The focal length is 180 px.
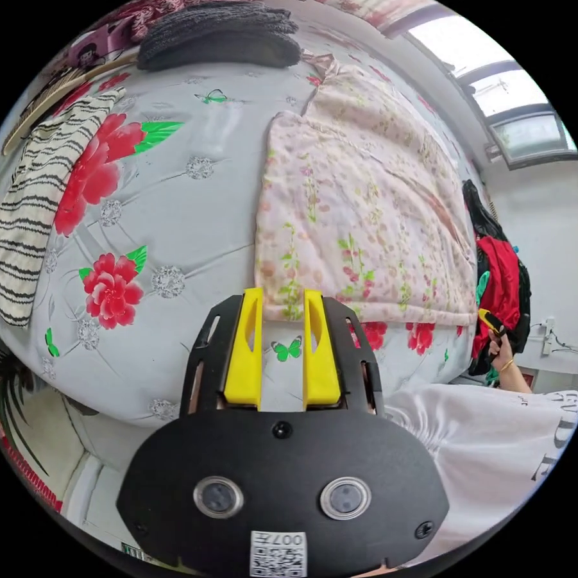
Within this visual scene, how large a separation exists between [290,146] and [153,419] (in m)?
0.366

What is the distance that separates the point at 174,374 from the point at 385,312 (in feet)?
0.851

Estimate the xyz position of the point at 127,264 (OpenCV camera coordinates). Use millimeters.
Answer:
(-156, -24, 131)

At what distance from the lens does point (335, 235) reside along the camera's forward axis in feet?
0.702

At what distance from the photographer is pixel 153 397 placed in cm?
12.9

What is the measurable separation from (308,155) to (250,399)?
0.906 ft

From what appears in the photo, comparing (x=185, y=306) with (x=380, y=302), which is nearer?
(x=185, y=306)

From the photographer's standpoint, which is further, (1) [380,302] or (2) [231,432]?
(1) [380,302]

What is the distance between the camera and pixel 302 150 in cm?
20.6

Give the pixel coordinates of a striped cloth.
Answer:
(34, 195)

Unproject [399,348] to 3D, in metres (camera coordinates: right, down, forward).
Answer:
(0.181, 0.095, 0.253)

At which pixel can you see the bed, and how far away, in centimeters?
(188, 201), 15.4 centimeters

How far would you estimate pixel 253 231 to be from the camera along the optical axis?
0.178m

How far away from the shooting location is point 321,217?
20.9cm

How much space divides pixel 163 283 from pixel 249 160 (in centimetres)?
16.5

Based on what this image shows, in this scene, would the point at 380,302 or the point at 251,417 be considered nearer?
the point at 251,417

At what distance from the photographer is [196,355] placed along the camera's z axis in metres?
0.073

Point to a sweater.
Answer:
[220,34]

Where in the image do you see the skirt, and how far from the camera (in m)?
[361,214], 0.233 m

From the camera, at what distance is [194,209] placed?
0.512 ft

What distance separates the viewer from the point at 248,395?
0.198 ft
